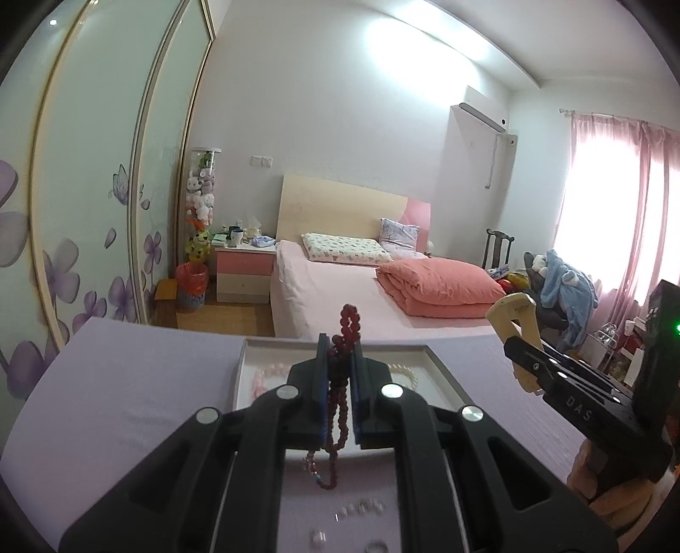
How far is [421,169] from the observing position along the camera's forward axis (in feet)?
7.918

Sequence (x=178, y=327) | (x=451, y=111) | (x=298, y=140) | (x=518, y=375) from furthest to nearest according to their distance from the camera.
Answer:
(x=451, y=111) > (x=298, y=140) > (x=178, y=327) > (x=518, y=375)

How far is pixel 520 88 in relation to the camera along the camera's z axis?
2124 mm

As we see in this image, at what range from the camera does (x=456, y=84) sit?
6.955ft

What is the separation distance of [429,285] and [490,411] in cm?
101.0

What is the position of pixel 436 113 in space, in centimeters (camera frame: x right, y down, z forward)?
(102.6, -171.9, 221.7)

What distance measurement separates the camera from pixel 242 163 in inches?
76.21

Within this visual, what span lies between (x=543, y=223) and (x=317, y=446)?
3.159m

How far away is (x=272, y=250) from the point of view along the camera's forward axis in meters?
1.941

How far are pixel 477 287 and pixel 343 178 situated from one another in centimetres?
148.9

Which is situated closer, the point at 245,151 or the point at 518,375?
the point at 518,375

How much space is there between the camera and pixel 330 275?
1.699 metres

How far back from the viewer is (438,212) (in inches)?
104.10

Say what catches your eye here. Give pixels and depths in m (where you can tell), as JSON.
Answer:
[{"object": "dark red bead strand", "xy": [342, 374]}, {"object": "white tray", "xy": [442, 374], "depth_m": 0.405}]

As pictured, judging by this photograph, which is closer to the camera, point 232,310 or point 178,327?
point 178,327

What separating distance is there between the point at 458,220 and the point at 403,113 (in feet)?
4.475

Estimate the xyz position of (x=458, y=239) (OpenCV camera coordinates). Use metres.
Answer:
(1.411, -0.450, 2.846)

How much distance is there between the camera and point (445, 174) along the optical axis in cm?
250.7
